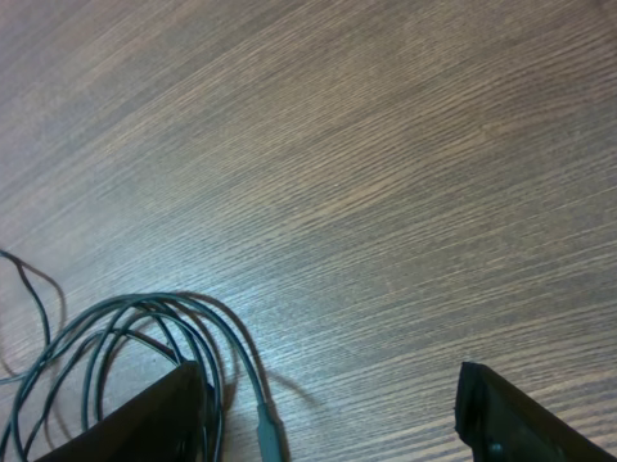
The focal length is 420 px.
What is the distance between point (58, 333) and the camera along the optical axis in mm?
326

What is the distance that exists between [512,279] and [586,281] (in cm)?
3.2

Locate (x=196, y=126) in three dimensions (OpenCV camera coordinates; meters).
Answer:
(-0.080, -0.075, 0.304)

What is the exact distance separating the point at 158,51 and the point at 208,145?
0.10 m

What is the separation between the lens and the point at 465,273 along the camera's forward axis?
0.21 metres

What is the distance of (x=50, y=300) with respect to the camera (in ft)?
1.10

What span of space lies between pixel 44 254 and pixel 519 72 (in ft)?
1.20

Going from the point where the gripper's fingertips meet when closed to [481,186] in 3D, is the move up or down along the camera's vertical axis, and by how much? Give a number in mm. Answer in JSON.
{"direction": "up", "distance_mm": 58}

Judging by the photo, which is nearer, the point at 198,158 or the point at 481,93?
the point at 481,93

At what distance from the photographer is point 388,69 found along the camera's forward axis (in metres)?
0.25

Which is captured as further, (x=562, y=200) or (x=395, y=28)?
(x=395, y=28)

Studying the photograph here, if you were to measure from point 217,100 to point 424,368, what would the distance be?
0.732 feet

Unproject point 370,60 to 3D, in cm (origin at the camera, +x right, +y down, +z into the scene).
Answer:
(3.8, -10.4, 25.2)

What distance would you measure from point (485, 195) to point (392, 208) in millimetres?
49

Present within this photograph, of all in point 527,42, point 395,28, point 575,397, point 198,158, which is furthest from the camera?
point 198,158

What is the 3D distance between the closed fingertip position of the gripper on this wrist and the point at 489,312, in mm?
134

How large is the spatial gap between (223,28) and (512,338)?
28.2 centimetres

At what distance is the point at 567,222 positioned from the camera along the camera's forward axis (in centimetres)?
19.1

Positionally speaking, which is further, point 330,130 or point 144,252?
point 144,252

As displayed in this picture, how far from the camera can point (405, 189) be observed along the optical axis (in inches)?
9.02

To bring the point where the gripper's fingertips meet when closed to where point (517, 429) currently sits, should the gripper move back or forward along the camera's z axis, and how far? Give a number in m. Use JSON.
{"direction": "back", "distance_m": 0.028}

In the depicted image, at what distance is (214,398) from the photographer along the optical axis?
0.843 feet

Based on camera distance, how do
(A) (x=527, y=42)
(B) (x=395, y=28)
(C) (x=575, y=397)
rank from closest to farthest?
(C) (x=575, y=397) < (A) (x=527, y=42) < (B) (x=395, y=28)

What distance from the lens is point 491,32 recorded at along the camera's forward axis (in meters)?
0.22

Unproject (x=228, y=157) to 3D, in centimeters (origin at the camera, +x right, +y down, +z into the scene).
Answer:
(-5.4, -5.0, 28.6)

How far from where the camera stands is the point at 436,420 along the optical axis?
202mm

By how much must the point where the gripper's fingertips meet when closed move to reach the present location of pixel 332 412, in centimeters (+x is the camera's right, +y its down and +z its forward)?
(0.7, 6.4, 13.0)
